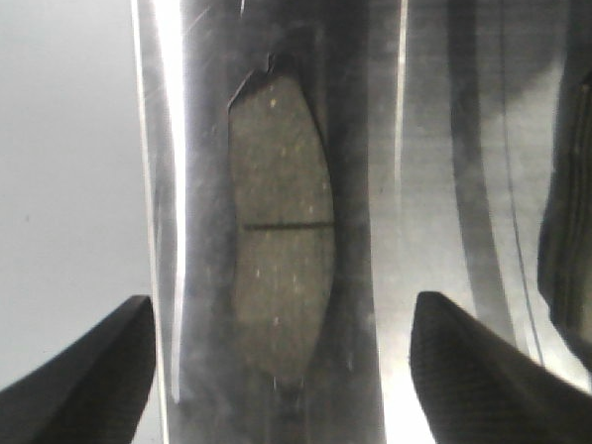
Tell me how far into the scene the surface at (449,109) sits, measured from the camera.
a. 20.1 centimeters
b. 31.0 centimeters
c. 8.4 centimeters
d. 13.0 centimeters
a
The surface at (175,48) is how far from the camera?
a. 20.5 centimeters
b. 6.5 centimeters
c. 14.0 centimeters
d. 9.6 centimeters
a
If you measured straight from the surface at (449,109) to the surface at (187,187) with a ruler, what would you get?
a. 11.3 centimeters
b. 24.0 centimeters
a
what is distance of the surface at (187,187) to the camera
a. 20.2 centimeters
b. 12.2 centimeters
a
